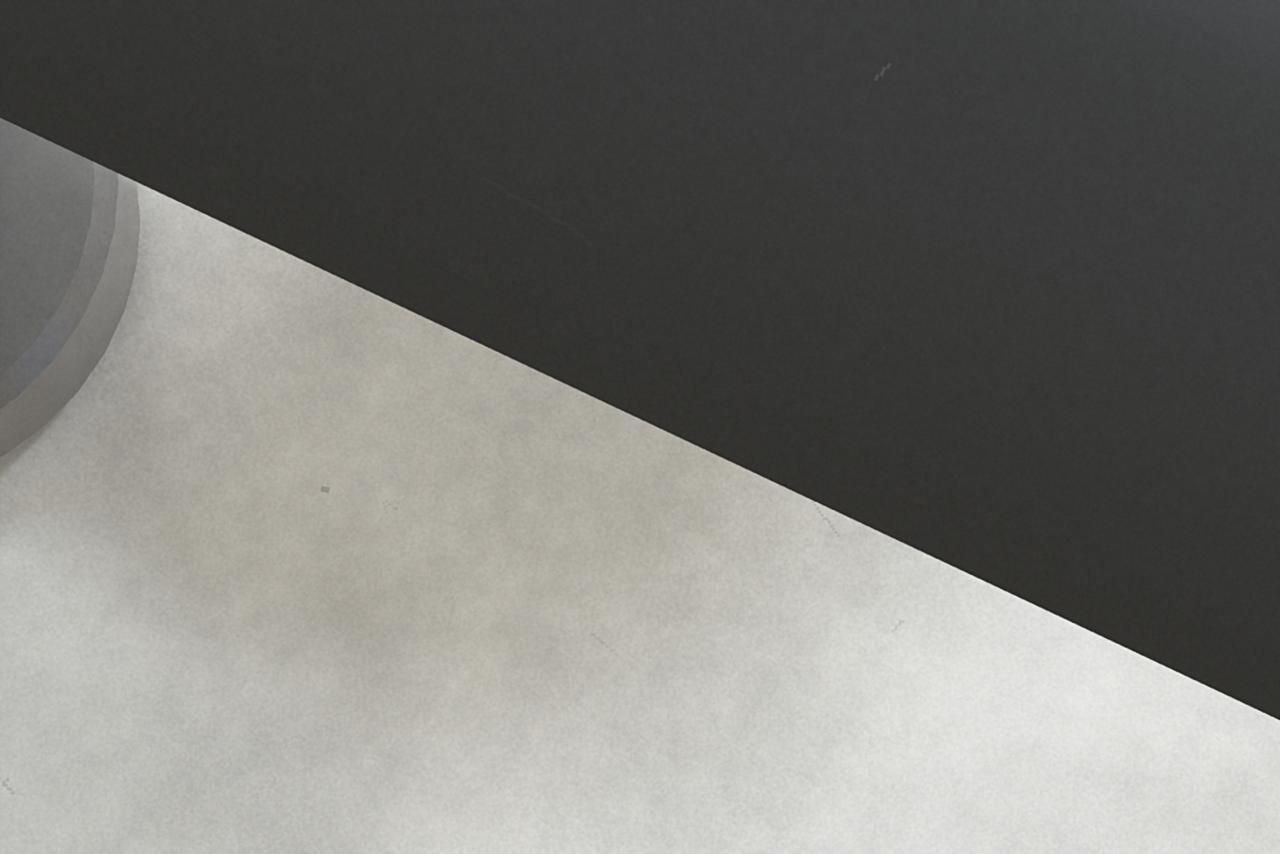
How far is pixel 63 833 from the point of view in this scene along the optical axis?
59.2 centimetres

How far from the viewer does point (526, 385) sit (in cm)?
61.2

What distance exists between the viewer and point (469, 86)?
22.9 centimetres

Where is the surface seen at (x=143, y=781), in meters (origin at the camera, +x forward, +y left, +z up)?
(0.594, 0.099, -0.071)

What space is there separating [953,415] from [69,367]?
1.250 ft

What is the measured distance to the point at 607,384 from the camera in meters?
0.25

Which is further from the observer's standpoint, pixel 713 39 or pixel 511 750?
pixel 511 750

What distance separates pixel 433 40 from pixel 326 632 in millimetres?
382

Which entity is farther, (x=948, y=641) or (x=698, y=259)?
(x=948, y=641)

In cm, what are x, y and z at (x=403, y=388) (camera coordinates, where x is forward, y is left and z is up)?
(61.2, 4.9, 0.8)

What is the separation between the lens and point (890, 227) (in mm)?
231

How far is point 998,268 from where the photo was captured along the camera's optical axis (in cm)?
23.2

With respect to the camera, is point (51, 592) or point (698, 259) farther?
point (51, 592)

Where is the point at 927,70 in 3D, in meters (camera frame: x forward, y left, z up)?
(0.229, -0.022, 0.027)

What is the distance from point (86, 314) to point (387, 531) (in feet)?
0.25

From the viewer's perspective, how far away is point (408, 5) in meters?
0.23

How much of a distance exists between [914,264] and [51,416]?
1.309 ft

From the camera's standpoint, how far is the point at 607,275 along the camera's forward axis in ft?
0.78

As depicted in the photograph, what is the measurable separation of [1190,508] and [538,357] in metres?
0.06

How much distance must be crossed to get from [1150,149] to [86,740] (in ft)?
1.32

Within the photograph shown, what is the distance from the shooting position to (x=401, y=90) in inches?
9.08
